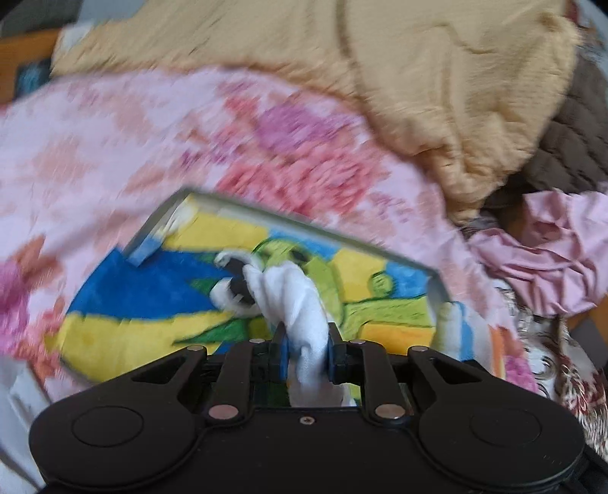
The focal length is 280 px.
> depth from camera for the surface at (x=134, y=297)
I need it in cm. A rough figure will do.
About 21 cm
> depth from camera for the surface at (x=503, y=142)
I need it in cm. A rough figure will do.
About 46 cm
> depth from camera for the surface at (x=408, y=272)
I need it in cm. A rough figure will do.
About 37 cm
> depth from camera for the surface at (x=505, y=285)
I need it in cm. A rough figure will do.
About 39 cm
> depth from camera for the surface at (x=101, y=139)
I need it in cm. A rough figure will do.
About 27 cm
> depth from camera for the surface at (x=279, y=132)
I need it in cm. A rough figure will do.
About 44 cm
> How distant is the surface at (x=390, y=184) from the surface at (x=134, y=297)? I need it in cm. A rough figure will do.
About 44 cm
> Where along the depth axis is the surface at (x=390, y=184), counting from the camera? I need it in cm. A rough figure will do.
About 49 cm
